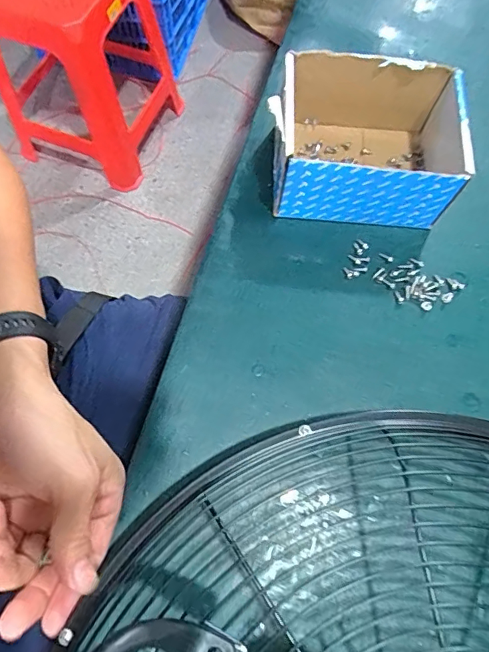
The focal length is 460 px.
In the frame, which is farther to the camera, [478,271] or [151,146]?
[151,146]

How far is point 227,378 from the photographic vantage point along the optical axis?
0.333m

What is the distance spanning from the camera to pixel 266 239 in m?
0.372

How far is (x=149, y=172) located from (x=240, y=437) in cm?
110.4

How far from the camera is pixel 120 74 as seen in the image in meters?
1.349

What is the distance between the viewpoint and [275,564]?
301mm

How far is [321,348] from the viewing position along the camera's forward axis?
346mm

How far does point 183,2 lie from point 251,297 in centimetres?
125.3

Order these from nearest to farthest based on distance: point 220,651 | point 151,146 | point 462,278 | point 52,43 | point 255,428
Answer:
point 220,651, point 255,428, point 462,278, point 52,43, point 151,146

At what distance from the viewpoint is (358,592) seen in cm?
29.6

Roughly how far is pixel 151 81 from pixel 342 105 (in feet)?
3.809

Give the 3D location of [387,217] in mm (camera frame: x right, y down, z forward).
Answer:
(113, -87, 365)

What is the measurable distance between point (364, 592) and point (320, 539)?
3.8 cm

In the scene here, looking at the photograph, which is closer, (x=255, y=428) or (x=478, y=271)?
(x=255, y=428)

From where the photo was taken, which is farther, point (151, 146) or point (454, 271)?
point (151, 146)

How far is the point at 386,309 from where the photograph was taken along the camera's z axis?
35.6 centimetres

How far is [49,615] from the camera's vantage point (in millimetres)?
262

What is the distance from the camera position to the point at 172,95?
4.208 feet

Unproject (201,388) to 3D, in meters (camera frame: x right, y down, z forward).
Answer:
(-0.030, 0.044, 0.330)

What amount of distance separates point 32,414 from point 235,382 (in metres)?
0.135

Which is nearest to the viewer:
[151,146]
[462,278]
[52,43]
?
[462,278]

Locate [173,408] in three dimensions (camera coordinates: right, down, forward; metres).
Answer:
(-0.049, 0.057, 0.326)

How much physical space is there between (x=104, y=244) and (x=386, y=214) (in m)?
0.963
